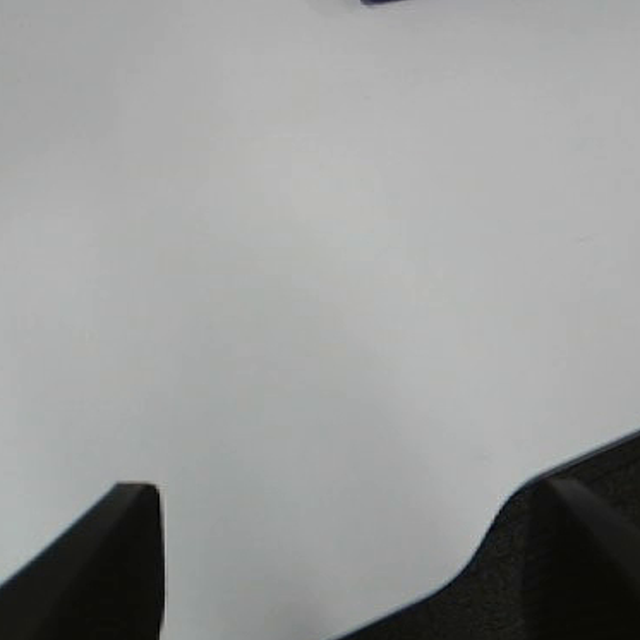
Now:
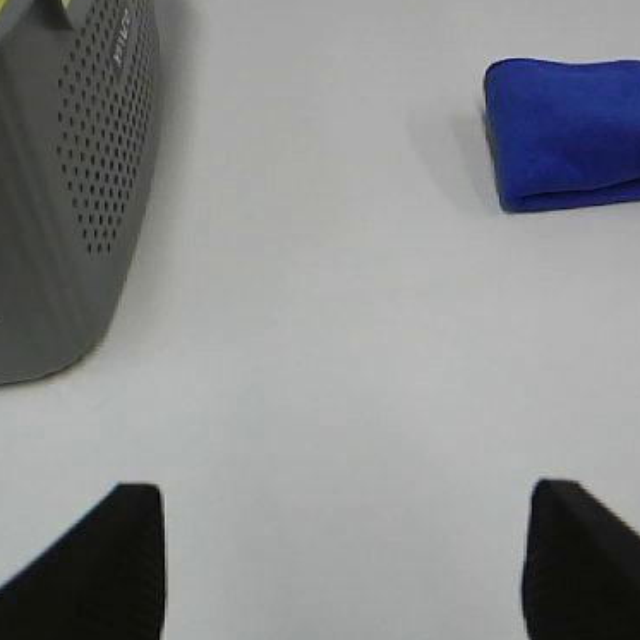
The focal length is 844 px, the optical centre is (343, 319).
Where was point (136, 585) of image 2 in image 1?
on the gripper
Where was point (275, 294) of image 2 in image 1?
[111, 133]
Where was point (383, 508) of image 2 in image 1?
[267, 366]
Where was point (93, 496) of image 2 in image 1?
out of view
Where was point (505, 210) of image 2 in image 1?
[365, 2]
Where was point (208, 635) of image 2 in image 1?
hidden
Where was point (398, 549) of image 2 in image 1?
[289, 407]
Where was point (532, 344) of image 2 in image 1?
[407, 161]
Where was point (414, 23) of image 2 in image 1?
out of view
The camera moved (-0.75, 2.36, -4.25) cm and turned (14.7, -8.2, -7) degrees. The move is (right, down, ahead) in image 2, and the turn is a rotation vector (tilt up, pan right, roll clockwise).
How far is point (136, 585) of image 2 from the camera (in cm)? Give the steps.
Match in image 1: it moves with the camera, so can't triangulate
Depth: about 10.4 cm
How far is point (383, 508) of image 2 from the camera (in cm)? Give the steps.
Match in image 1: (267, 366)
Lens distortion: small
Corrected for the turn = (267, 366) rotated by (-14.7, 8.2, 7) degrees = (369, 588)
Disparity in y = 588 - 508 = 80 px
Pixels from centre = 588 - 319 = 269 px
Depth = (focal length * move down - pixels from centre * move ahead) / disparity = (844 * 2.36 - 269 * (-4.25)) / 80 = (1991.84 - (-1143.25)) / 80 = 3135.09 / 80 = 39.2 cm
